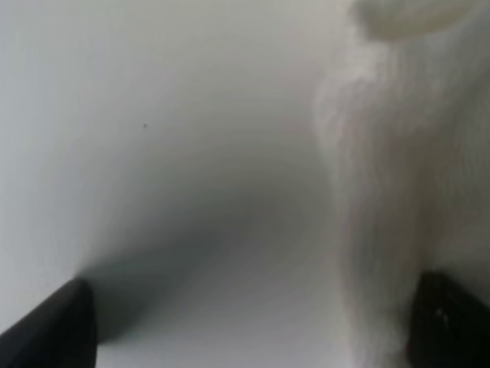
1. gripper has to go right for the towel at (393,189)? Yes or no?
yes
